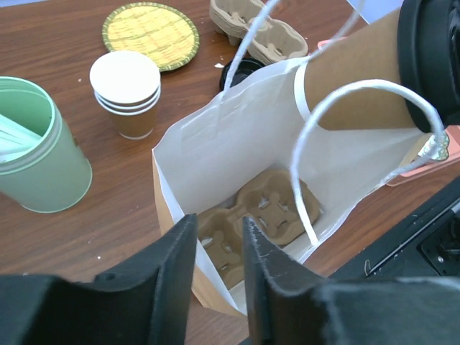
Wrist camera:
lateral move to align with the pale green cup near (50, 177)	Left: 8.0 inches
lateral gap from the fingertips to the black lid near (428, 35)	Right: 4.5 inches
depth of the black lid near (428, 35)	5.9 inches
